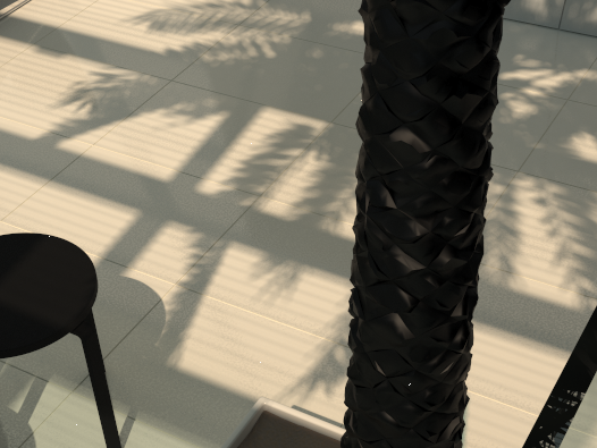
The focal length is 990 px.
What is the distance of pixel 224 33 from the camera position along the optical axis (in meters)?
6.90

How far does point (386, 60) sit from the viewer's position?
1771 millimetres

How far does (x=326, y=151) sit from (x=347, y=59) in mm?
1054

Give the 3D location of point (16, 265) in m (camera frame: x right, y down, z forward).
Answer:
(-1.08, 0.16, 3.75)

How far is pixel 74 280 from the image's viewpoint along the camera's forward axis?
3671 mm

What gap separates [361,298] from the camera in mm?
2129

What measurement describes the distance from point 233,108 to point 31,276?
2.66m

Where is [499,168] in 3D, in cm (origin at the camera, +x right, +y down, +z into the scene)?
(109, -29, 555)

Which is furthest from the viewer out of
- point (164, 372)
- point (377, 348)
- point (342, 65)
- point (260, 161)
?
point (342, 65)

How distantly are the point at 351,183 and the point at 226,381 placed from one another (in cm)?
160

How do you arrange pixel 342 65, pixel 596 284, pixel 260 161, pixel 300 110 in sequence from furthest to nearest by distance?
pixel 342 65 > pixel 300 110 > pixel 260 161 > pixel 596 284

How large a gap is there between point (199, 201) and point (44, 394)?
60.3 inches

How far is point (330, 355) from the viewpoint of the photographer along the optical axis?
14.5 ft

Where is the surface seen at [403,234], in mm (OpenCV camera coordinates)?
(200, 22, 1933)

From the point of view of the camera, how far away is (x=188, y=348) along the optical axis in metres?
4.47

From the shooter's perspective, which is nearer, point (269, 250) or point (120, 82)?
point (269, 250)

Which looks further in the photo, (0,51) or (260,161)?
(0,51)

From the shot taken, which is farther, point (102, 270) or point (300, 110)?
point (300, 110)

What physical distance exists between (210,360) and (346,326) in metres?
0.65

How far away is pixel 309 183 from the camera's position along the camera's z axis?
216 inches

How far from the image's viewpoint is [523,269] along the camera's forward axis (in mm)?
4868

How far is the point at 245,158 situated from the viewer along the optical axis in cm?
570

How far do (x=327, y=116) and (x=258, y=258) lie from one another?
1.37 metres
